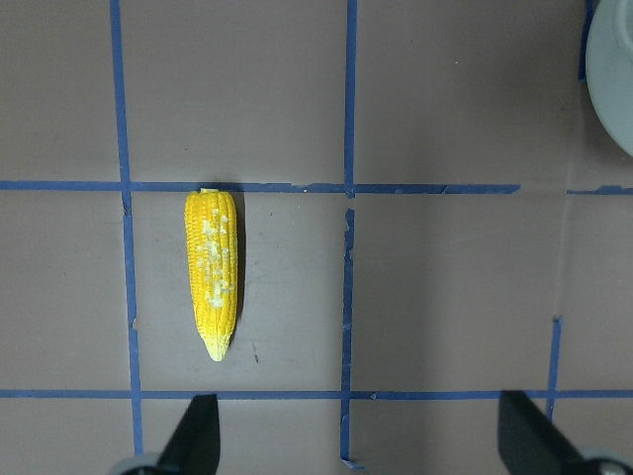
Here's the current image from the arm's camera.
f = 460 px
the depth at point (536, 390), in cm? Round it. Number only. 53
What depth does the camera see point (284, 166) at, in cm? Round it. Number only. 49
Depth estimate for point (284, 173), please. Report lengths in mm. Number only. 488
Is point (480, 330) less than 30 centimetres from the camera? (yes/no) No
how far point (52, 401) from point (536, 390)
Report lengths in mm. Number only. 559
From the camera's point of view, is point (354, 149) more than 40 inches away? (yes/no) No
